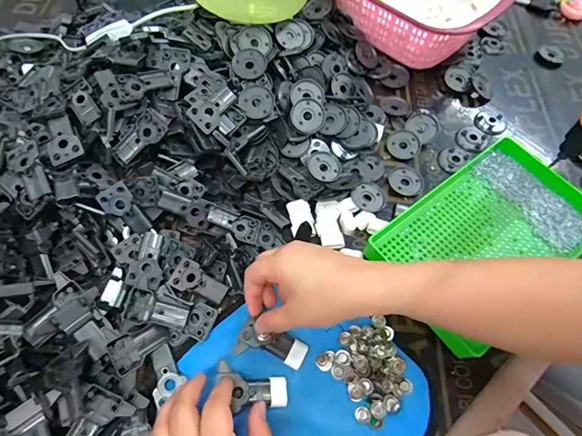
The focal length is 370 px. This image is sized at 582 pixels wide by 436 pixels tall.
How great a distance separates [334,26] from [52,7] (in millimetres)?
466

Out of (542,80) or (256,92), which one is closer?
(256,92)

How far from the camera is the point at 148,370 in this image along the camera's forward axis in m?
0.35

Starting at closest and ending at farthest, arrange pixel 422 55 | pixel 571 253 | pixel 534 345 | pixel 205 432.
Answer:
pixel 205 432
pixel 534 345
pixel 571 253
pixel 422 55

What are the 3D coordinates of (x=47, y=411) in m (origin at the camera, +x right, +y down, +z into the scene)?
(-0.200, 0.159, 0.296)

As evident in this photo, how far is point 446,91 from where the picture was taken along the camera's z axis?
0.56 m

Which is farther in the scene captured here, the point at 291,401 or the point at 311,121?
the point at 311,121

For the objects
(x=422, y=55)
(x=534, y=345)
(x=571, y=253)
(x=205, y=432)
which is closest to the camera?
(x=205, y=432)

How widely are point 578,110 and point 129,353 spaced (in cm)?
67.8

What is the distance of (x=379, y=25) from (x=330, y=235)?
32.8 cm

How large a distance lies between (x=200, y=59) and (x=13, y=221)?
0.27m

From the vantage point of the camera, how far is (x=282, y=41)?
0.50m

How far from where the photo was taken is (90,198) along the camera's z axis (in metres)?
0.38

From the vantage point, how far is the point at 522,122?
541 millimetres

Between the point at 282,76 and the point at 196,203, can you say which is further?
the point at 282,76

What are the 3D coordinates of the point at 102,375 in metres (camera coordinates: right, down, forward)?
(-0.175, 0.145, 0.335)

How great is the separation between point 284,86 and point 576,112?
0.43 m

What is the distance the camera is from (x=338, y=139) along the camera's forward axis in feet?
1.60

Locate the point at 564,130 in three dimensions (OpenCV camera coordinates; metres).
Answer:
(0.379, -0.122, 0.542)

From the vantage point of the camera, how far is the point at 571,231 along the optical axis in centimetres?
44.3

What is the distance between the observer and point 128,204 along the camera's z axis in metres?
0.38

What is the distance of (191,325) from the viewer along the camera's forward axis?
0.37 m

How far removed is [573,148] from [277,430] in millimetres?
415
